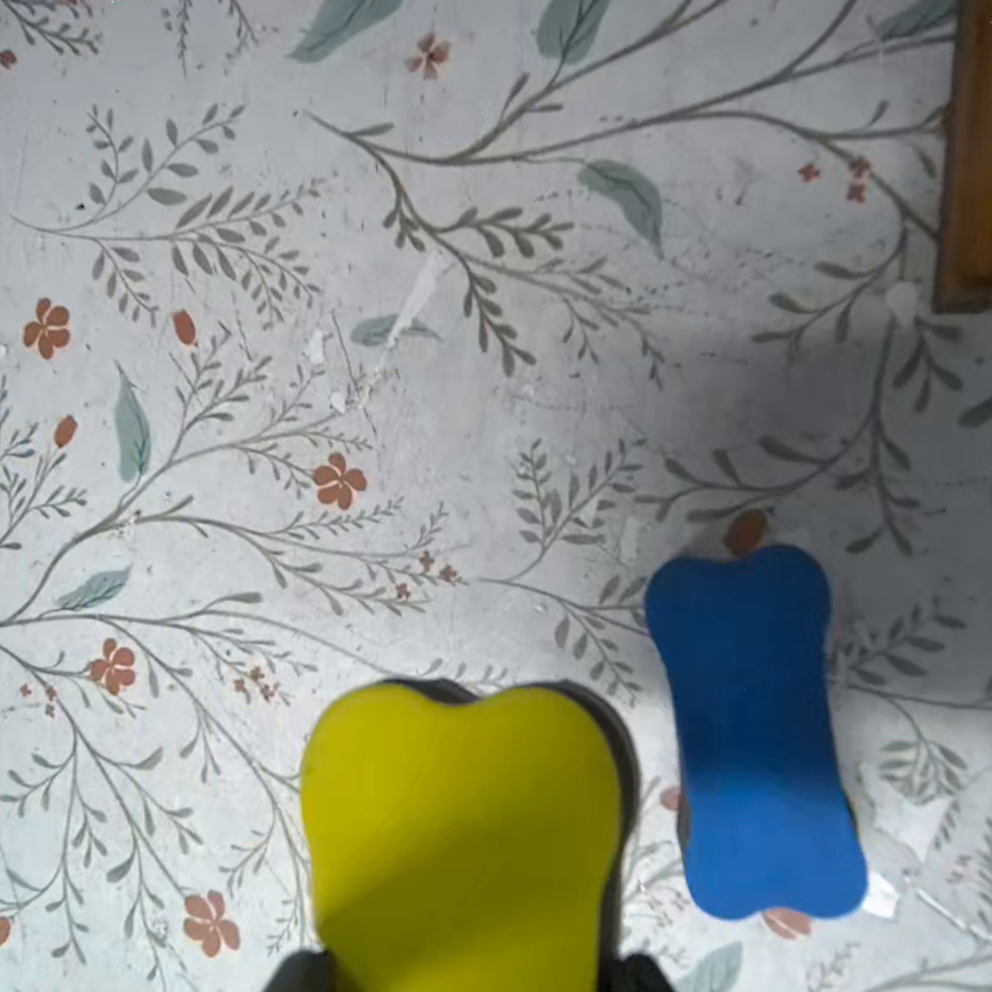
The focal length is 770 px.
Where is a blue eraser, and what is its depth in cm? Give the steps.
Location: (752, 737)
Edge pixels: (678, 748), (831, 728)
Size in pixels = sqrt((831 - 678)^2 + (748 - 728)^2) = 154 px
True size ≈ 3.0 cm
Distance = focal length * true size / size in pixels = 770 * 3.0 / 154 = 15.0 cm
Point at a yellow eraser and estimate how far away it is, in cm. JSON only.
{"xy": [458, 834], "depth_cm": 8.9}
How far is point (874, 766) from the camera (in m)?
0.171
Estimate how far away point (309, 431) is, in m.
0.209
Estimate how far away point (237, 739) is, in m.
0.217
